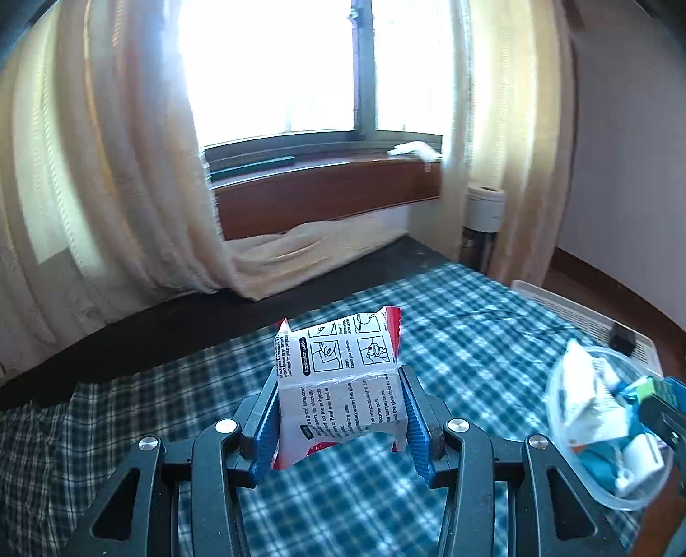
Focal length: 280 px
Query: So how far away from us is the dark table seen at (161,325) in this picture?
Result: 351 millimeters
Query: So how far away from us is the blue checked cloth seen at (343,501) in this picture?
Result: 169 millimeters
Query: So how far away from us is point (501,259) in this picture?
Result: 907 millimeters
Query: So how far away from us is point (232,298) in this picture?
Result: 406 millimeters
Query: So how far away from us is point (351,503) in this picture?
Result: 167 millimeters
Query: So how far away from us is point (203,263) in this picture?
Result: 336 millimeters
